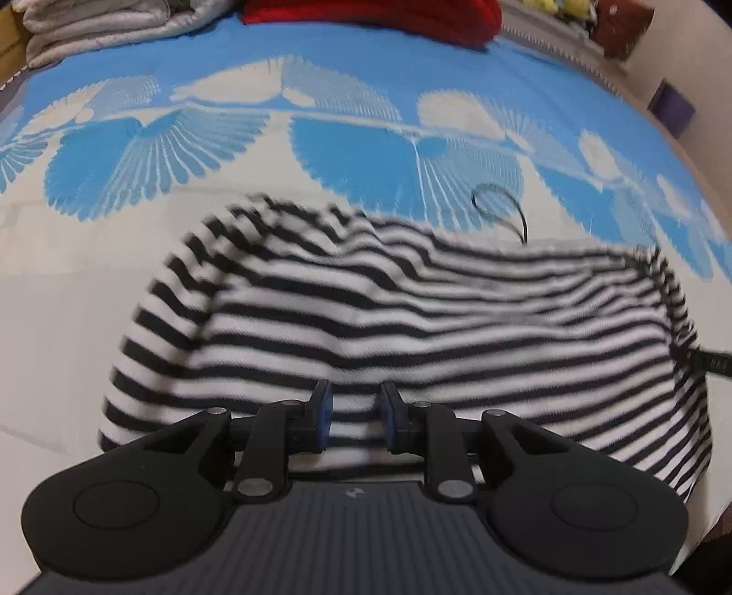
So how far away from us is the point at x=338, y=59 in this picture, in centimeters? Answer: 41.7 cm, roughly.
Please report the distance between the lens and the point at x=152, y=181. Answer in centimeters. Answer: Its depth is about 24.1 cm.
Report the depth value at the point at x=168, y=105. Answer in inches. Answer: Roughly 11.7 in from the viewpoint.
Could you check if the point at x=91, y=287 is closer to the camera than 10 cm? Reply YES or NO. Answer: NO
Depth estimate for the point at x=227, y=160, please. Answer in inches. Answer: That's 10.4 in.
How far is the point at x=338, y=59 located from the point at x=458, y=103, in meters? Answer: It's about 0.192 m.
